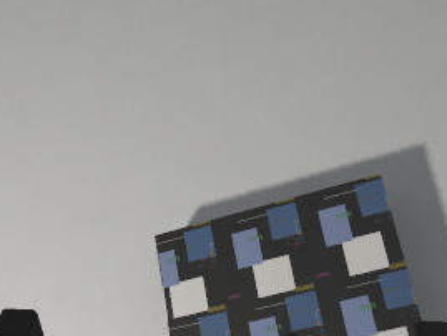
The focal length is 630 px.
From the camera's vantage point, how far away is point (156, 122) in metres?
0.498

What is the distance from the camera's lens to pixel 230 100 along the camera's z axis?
0.484 meters

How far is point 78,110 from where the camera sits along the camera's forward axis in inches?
20.67

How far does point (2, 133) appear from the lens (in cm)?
54.3

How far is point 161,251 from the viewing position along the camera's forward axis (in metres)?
0.423

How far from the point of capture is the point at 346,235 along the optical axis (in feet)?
1.274

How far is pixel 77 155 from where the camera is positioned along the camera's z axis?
0.512 metres
